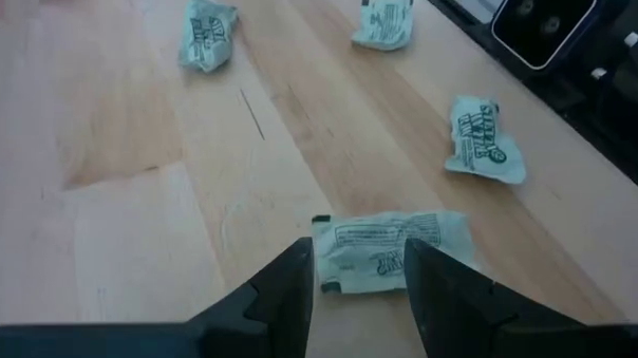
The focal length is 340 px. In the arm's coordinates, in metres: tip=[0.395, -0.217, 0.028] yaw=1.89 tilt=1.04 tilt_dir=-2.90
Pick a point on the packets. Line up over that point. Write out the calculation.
Packets: at (388, 248)
Spot straight below the gripper: (356, 264)
Error right in the picture ≈ 0.012 m
Error up in the picture ≈ 0.007 m
Picture right, in the arm's axes = (cos(yaw), sin(yaw)) = (cos(1.89), sin(1.89)) = (-0.314, 0.949)
Picture up, in the arm's axes = (-sin(yaw), cos(yaw)) = (-0.949, -0.314)
Move = error right * picture right + error up * picture up = 0.012 * (-0.314, 0.949) + 0.007 * (-0.949, -0.314) = (-0.010, 0.009) m
New position = tip + move = (0.395, -0.217) + (-0.010, 0.009) = (0.385, -0.208) m
Distance to move = sqrt((-0.010)^2 + 0.009^2) = 0.013 m
Already lined up (within 0.02 m)? 0.013 < 0.02, so yes
